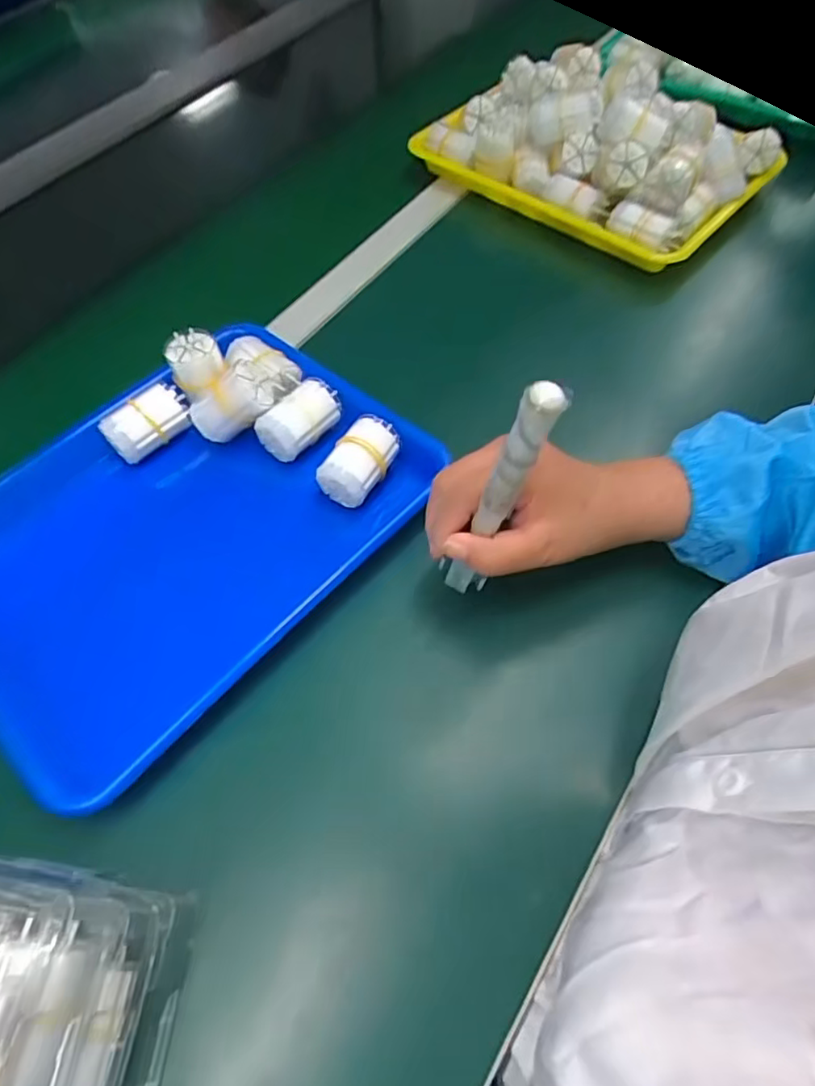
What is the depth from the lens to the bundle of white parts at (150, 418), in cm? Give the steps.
Edges: (109, 444), (183, 394)
Actual size parallel to the image plane ≈ 6.8 cm
Apparent size = √((183 − 109)² + (444 − 394)²) = 89 px
Focal length ≈ 630 px
Depth = focal length × actual size / apparent size = 630 × 6.8 / 89 = 48.1 cm
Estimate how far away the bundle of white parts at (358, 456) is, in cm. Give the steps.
Edges: (388, 423), (331, 499)
Actual size parallel to the image plane ≈ 6.9 cm
Apparent size = √((388 − 331)² + (499 − 423)²) = 95 px
Depth = focal length × actual size / apparent size = 630 × 6.9 / 95 = 45.8 cm
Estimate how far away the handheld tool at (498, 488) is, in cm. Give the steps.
Edges: (555, 383), (454, 589)
Actual size parallel to the image plane ≈ 11.9 cm
Apparent size = √((555 − 454)² + (589 − 383)²) = 229 px
Depth = focal length × actual size / apparent size = 630 × 11.9 / 229 = 32.7 cm
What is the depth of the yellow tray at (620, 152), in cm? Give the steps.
Edges: (410, 140), (786, 161)
Actual size parallel to the image plane ≈ 37.3 cm
Apparent size = √((786 − 410)² + (161 − 140)²) = 377 px
Depth = focal length × actual size / apparent size = 630 × 37.3 / 377 = 62.3 cm
